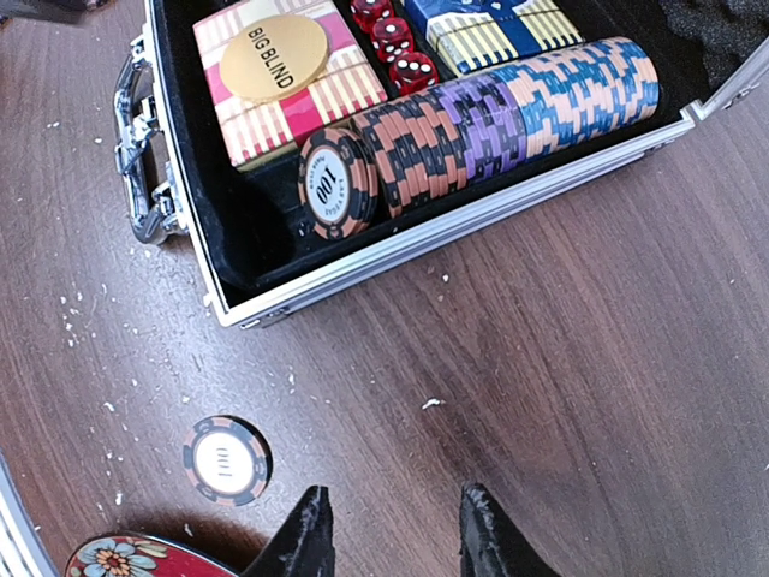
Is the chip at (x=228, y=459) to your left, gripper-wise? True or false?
true
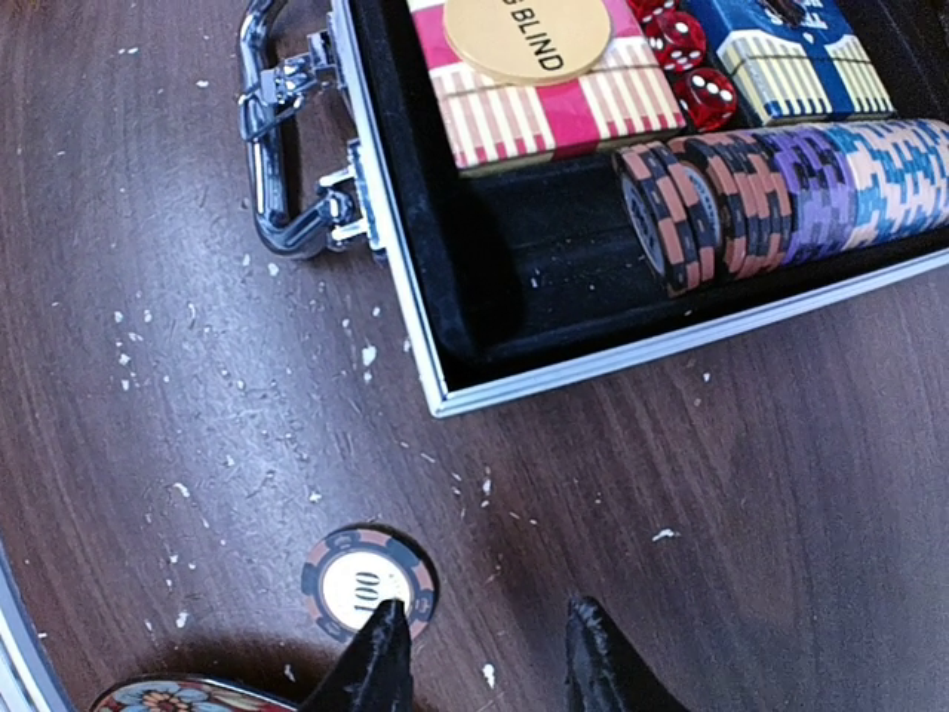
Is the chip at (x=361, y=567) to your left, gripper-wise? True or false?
true
